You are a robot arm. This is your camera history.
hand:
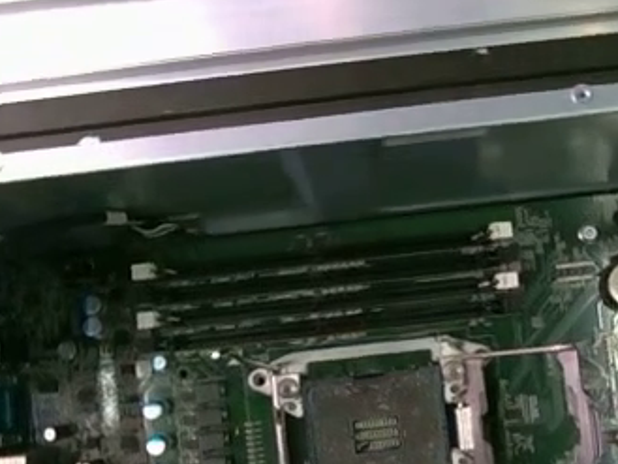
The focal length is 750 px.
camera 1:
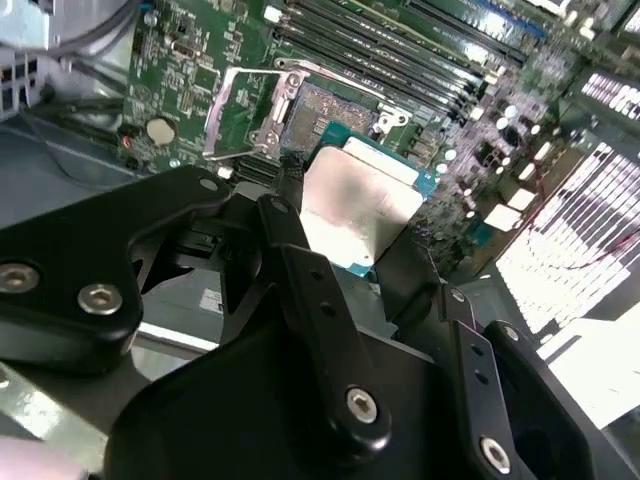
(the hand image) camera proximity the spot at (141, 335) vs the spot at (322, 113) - the spot at (322, 113)
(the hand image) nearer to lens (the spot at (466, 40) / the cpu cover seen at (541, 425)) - the cpu cover seen at (541, 425)
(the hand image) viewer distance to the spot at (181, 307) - 0.319 metres
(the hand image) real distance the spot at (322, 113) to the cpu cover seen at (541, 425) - 0.191 metres
